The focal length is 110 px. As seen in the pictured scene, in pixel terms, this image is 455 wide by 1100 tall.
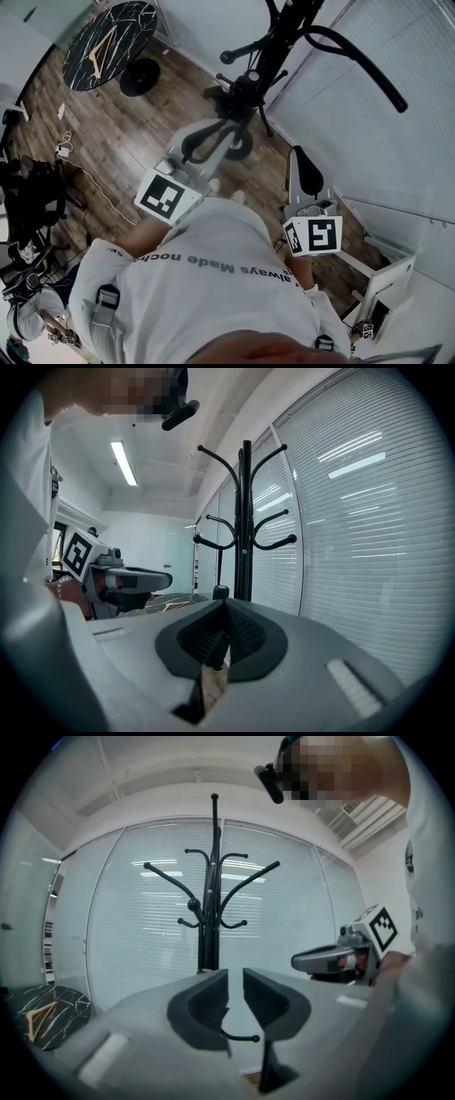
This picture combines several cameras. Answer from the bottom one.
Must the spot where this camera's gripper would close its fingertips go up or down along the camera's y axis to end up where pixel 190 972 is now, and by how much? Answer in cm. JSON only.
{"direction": "down", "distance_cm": 29.2}

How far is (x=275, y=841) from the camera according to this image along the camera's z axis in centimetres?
90.2

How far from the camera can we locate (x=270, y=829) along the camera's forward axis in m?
0.918

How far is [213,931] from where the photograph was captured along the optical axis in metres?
0.267

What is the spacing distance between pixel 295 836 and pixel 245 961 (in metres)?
1.423

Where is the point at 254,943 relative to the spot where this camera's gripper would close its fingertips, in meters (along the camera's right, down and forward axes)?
(0.163, 0.123, 0.579)

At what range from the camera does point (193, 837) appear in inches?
30.90

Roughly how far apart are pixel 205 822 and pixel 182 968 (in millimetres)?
1288

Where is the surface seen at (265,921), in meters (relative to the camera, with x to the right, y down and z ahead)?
(0.255, 0.032, 0.727)

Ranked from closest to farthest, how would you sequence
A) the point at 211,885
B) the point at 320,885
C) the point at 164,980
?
the point at 211,885 → the point at 164,980 → the point at 320,885

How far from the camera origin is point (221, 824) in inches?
33.21

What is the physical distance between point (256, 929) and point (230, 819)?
1.103 metres

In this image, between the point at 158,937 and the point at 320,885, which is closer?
the point at 158,937

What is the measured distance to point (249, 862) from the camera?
2.639ft

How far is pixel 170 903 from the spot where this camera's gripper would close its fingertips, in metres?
0.694

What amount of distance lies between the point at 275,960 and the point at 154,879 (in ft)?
3.466

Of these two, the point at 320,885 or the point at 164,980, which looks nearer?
the point at 164,980

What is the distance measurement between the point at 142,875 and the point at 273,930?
1.075 m

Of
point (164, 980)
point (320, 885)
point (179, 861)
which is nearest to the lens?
point (164, 980)

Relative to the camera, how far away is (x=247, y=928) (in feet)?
2.304

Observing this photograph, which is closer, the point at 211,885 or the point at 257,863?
the point at 211,885

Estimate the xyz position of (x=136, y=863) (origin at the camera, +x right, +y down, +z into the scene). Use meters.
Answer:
(-0.788, -0.463, 0.683)

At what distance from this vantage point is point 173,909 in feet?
2.154

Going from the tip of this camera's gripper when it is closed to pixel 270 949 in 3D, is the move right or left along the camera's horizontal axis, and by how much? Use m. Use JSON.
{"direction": "right", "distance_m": 0.283}

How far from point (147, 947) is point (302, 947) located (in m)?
1.119

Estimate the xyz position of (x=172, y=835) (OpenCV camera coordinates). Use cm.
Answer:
(-51.4, -74.2, 76.9)

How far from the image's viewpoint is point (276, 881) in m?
0.804
